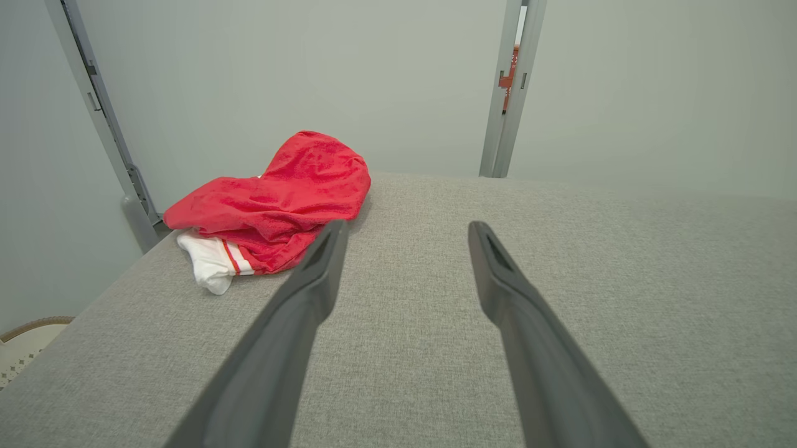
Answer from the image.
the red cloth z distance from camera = 0.370 m
